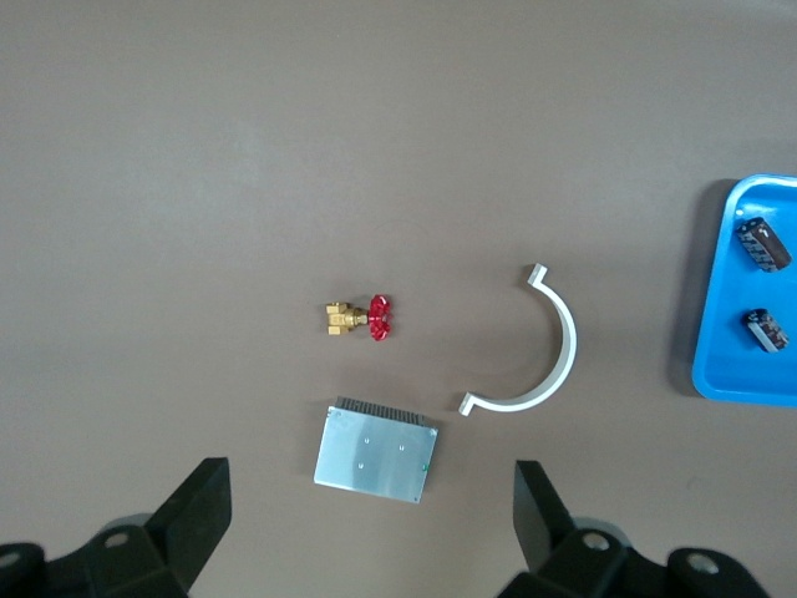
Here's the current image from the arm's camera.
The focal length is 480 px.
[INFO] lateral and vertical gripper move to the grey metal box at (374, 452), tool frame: 2.4 centimeters left and 14.7 centimeters down.
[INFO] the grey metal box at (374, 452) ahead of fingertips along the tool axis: 39.1 centimeters.
